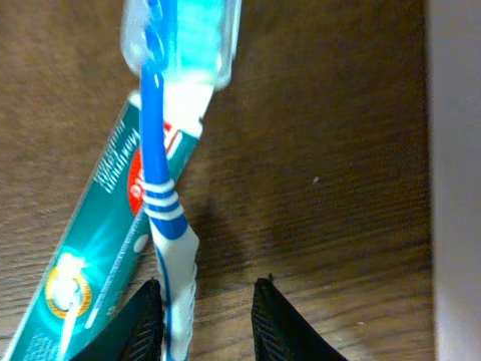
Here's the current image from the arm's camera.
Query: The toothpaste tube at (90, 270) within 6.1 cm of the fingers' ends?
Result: yes
